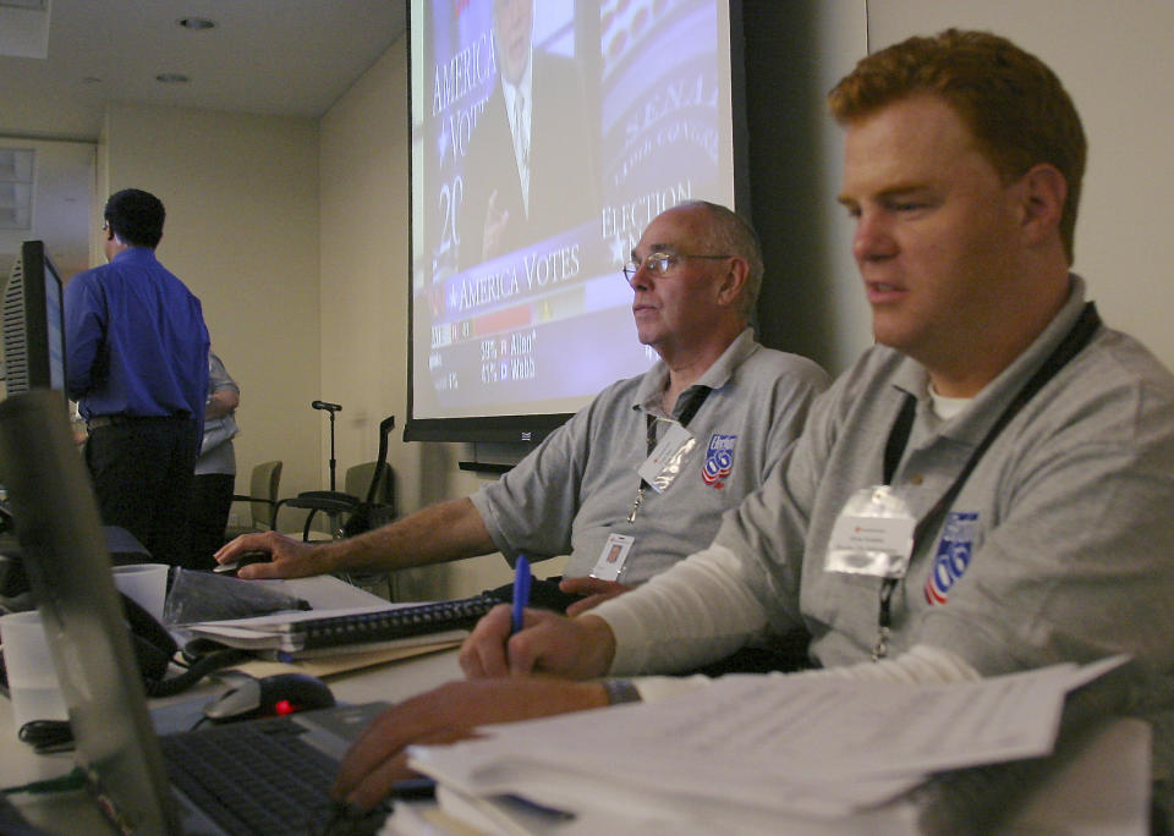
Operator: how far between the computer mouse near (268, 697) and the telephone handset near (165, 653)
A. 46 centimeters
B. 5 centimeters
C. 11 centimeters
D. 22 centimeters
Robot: D
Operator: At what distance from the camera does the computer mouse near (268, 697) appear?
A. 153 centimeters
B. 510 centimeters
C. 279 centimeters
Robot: A
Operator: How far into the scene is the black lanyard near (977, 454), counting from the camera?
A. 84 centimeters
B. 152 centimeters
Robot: B
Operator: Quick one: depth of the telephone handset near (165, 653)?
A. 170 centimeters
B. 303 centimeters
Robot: A
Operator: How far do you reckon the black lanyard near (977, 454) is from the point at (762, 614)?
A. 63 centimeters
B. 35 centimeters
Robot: B
